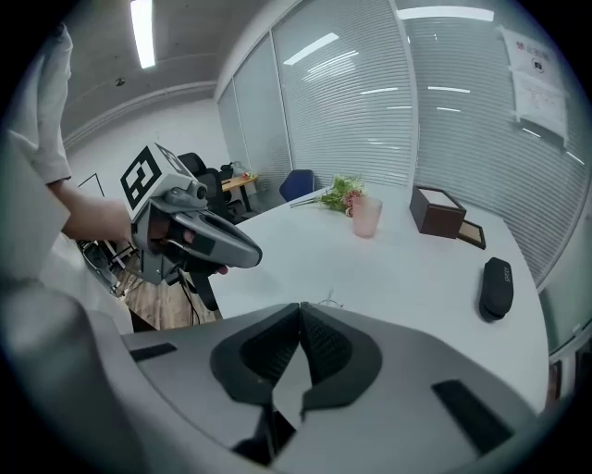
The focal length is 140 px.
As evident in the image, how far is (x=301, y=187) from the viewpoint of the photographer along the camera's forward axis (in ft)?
4.063

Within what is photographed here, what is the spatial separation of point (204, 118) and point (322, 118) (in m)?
2.952

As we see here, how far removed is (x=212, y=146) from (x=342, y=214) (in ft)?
11.092

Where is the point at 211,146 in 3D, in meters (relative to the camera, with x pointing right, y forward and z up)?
(-1.902, 2.439, 1.924)

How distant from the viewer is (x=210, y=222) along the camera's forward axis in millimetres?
170

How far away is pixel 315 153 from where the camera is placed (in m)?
1.096

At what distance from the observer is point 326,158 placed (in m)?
1.043

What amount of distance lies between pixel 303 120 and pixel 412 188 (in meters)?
1.002

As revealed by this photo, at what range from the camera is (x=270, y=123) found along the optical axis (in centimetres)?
131.3

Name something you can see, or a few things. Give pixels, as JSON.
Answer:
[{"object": "brown box", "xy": [435, 210]}]

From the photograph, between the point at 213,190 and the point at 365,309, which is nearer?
the point at 365,309

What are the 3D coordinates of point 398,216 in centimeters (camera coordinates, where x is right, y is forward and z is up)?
(36.0, 44.7, 7.1)

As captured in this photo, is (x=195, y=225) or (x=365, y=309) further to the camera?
(x=365, y=309)

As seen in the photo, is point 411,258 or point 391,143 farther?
point 391,143

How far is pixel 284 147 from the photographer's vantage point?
1349 mm

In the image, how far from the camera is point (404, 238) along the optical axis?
34.2cm

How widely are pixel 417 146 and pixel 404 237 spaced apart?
0.621m

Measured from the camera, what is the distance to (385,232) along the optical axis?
378 millimetres
